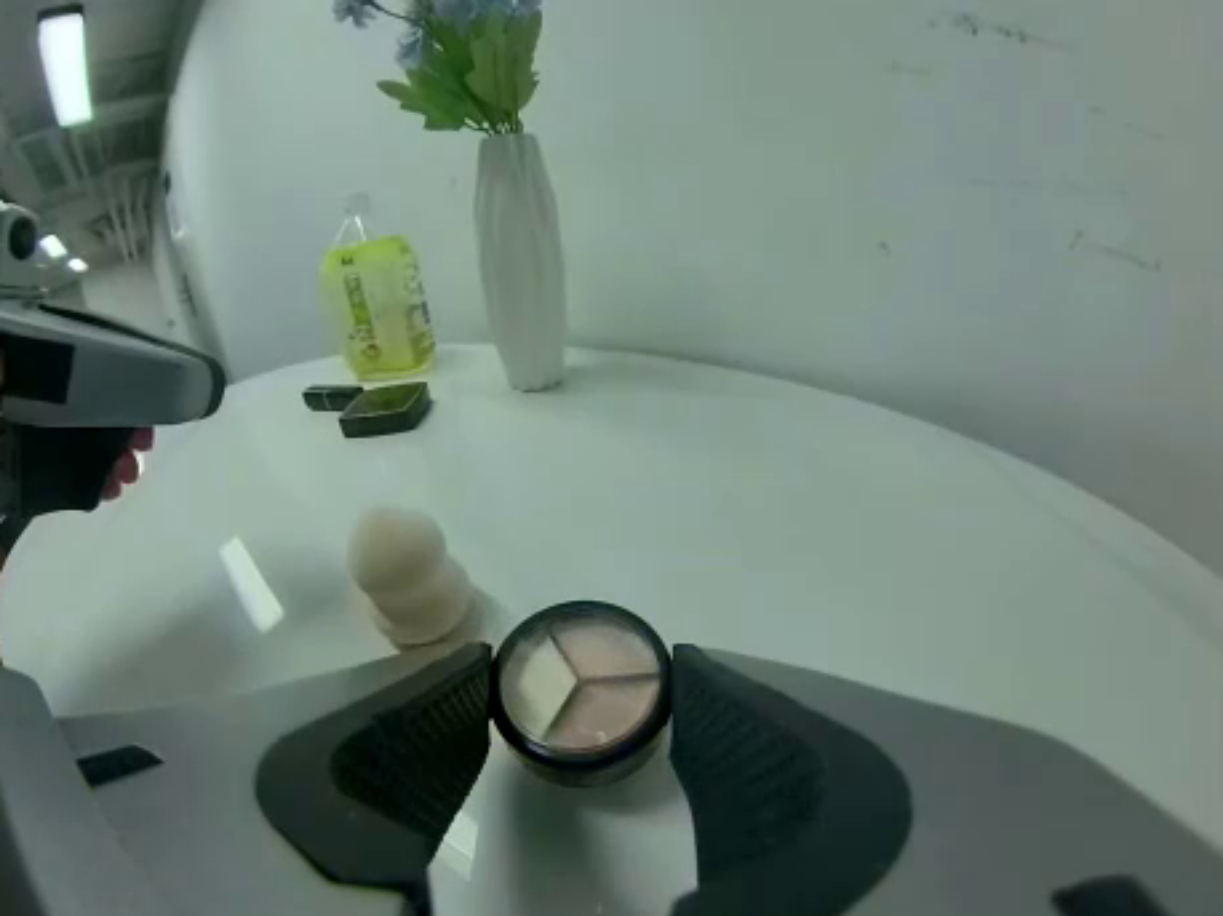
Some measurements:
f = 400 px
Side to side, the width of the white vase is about 2.5 in.
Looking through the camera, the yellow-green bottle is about 14.6 in away.
